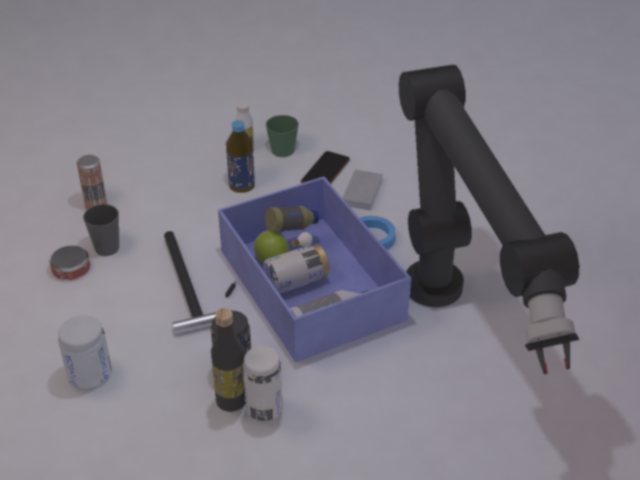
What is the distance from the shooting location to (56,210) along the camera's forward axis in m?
2.368

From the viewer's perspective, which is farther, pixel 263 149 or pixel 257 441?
pixel 263 149

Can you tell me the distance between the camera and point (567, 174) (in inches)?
97.37

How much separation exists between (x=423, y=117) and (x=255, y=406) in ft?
2.088

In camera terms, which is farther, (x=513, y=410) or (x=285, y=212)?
(x=285, y=212)

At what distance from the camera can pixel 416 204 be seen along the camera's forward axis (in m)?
2.384

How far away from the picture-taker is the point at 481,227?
7.606ft

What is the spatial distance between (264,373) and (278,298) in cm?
21.4

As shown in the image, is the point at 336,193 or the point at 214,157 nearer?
the point at 336,193

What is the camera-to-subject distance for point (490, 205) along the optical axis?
177.1 cm

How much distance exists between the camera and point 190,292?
2.117 metres

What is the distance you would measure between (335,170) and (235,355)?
2.571 feet

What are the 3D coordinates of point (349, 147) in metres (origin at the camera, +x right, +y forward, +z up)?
(0.075, 2.562, 0.236)

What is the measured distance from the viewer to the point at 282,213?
2162mm

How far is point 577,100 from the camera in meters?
2.728

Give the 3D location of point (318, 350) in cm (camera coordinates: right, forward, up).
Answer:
(-0.3, 201.0, -22.1)

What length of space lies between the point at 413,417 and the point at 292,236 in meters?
0.577

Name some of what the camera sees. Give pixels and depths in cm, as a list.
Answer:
- cup (103, 228): 217.8 cm
